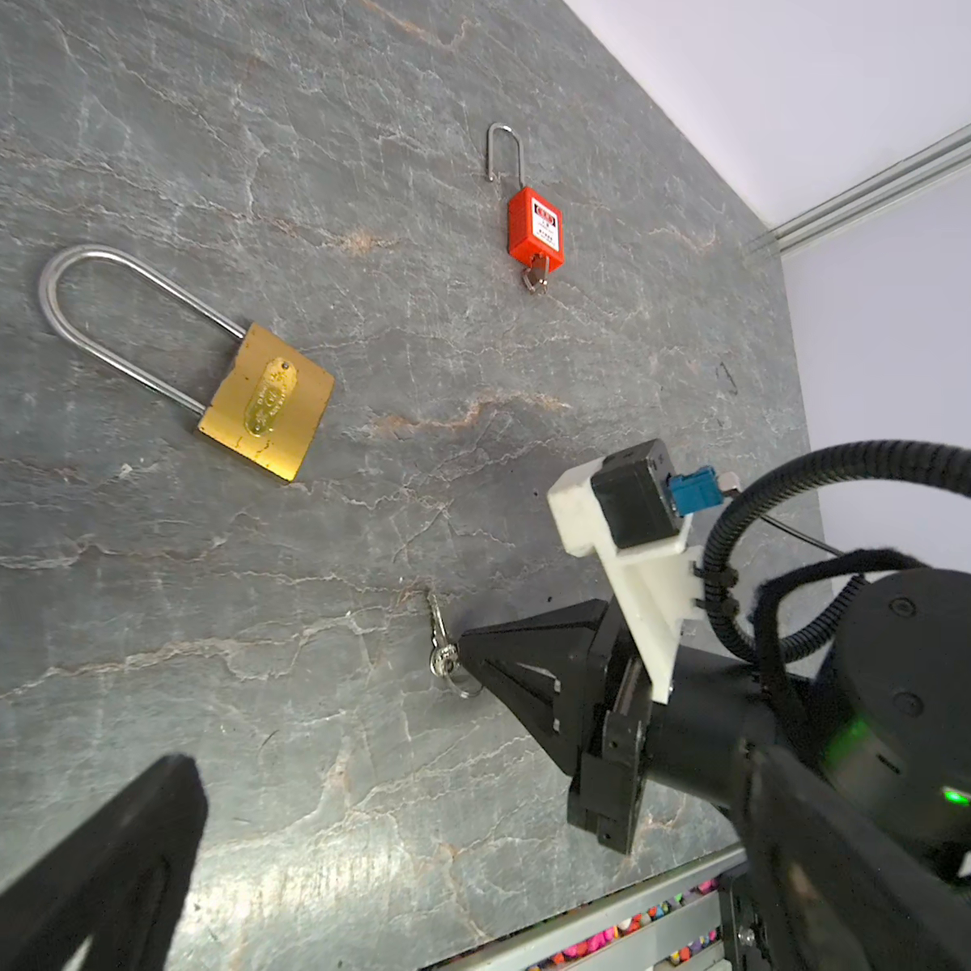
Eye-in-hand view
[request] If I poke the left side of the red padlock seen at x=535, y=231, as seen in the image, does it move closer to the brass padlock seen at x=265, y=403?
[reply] no
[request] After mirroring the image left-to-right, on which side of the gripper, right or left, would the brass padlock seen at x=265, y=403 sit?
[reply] right
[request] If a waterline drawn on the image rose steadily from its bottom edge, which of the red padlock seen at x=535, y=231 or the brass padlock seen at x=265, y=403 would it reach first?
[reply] the brass padlock
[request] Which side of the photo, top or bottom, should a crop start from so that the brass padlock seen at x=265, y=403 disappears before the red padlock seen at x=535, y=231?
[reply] bottom
